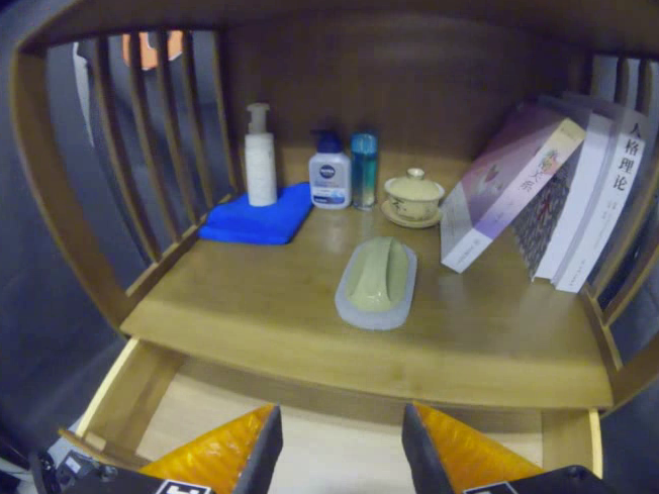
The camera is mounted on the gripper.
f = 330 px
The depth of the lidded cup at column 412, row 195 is 402 millimetres.
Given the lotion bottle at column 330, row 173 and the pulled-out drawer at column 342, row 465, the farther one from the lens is the lotion bottle.
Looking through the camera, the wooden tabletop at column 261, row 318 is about 303 millimetres away.
